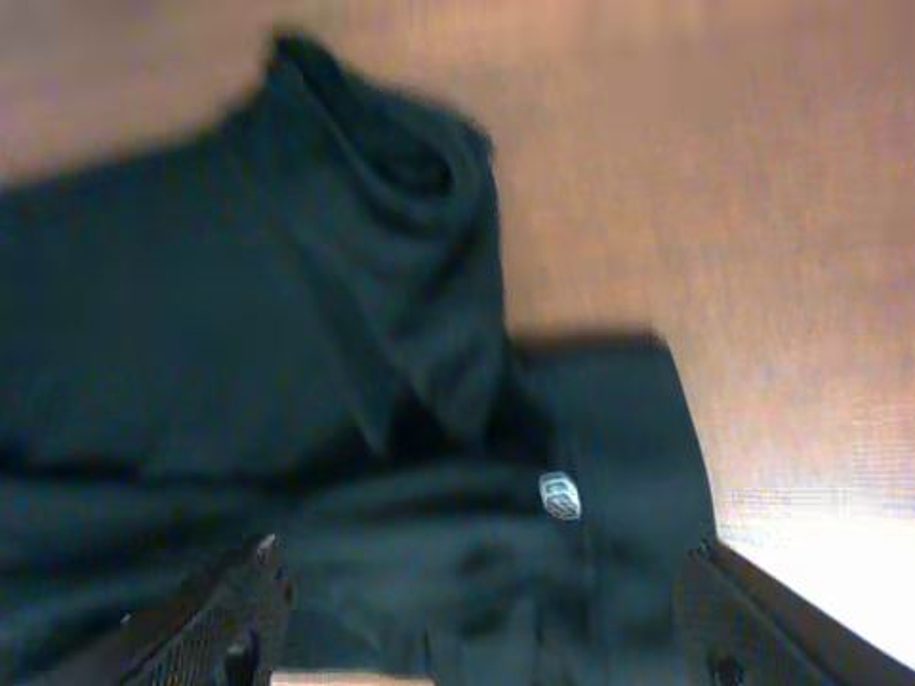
The Euclidean distance from the gripper fingertips to the black garment at 201,363 is 29.9 centimeters.
To line up with the small white label at 559,494, the gripper must shift right.
Looking through the camera, the small white label at 559,494 is about 30.1 centimeters away.
